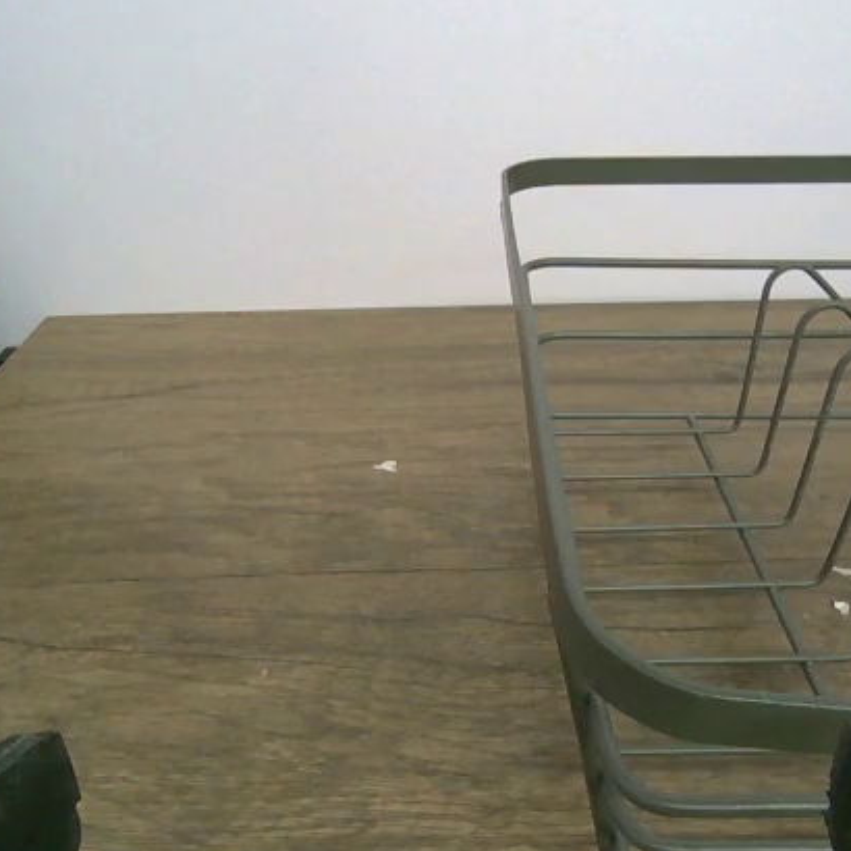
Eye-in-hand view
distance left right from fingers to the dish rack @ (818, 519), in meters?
Best guess: 0.142 m right.
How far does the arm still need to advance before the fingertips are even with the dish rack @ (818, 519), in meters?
I'd say 0.204 m.
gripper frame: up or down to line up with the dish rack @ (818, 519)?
It's down in the gripper's frame.
